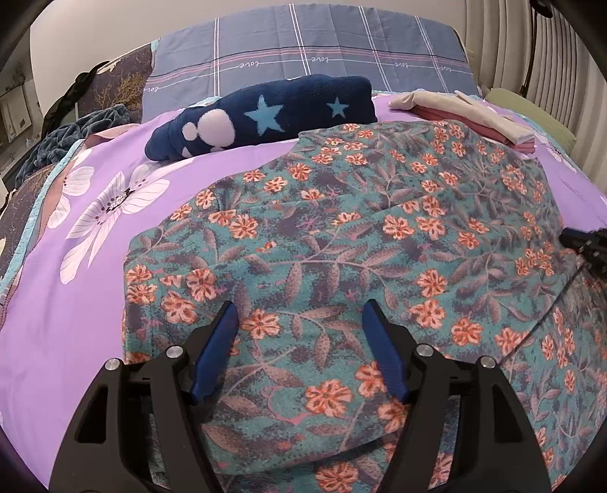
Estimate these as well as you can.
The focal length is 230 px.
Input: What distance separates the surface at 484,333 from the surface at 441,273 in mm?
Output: approx. 46 millimeters
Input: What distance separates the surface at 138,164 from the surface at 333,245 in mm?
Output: approx. 397 millimeters
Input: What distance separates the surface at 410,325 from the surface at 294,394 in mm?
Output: approx. 65 millimeters
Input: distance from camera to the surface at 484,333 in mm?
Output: approx. 90 millimeters
